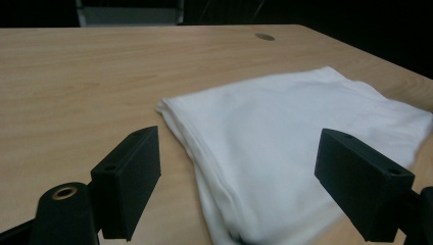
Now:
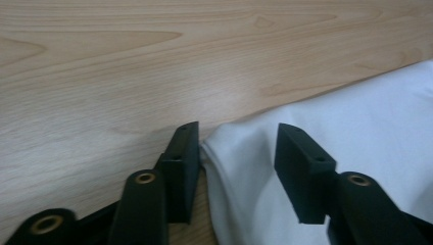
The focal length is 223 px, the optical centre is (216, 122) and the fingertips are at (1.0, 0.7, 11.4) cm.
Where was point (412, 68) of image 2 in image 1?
[306, 72]
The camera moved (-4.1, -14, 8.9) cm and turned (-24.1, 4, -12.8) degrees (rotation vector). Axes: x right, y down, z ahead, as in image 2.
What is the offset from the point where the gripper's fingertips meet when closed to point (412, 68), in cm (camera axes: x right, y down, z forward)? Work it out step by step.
Match in image 1: (306, 72)
Lens distortion: small
With the camera's turn undone = (306, 72) rotated by (24.1, -4, 12.8) degrees = (325, -14)
Shift in x = 325 − 412 = -87 px
Pixels from centre = 325 − 216 = 109 px
Depth = (focal length × move right − pixels from centre × move ahead) / shift = (223 × (-4.1) − 109 × 8.9) / (-87) = (-914.3 − 970.1) / (-87) = -1884.4 / (-87) = 21.7 cm
Right of the camera ≈ 19.3 cm
Down from the camera ≈ -5.3 cm
From the fingertips = (right, down, depth) − fingertips = (19.3, -5.3, 21.7) − (1.0, 0.7, 11.4) = (18.3, -6.0, 10.3) cm
Between the fingers? no
